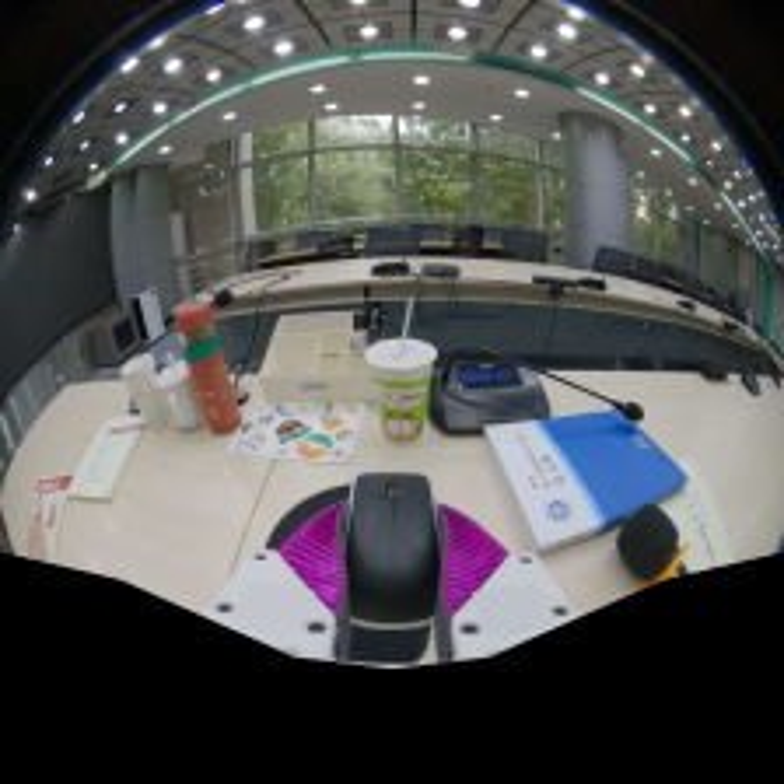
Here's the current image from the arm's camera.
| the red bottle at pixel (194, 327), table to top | 21.3 cm |
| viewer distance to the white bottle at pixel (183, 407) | 44.2 cm |
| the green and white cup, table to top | 13.5 cm |
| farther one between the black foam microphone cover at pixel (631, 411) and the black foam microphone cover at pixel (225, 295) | The black foam microphone cover at pixel (225, 295) |
